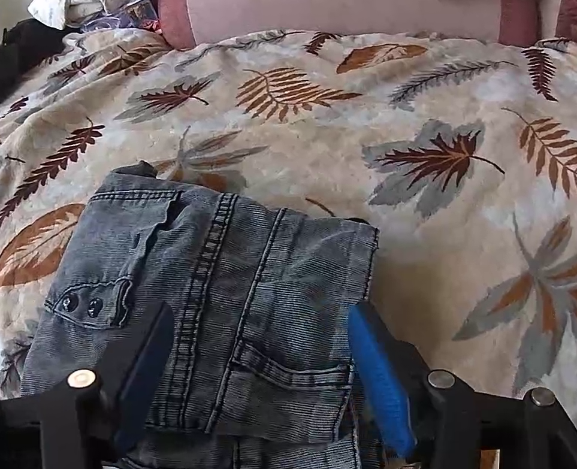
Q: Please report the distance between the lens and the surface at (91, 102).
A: 50.7 cm, roughly.
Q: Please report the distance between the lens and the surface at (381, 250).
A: 28.6 cm, roughly.
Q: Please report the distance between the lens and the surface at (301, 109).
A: 42.1 cm, roughly.
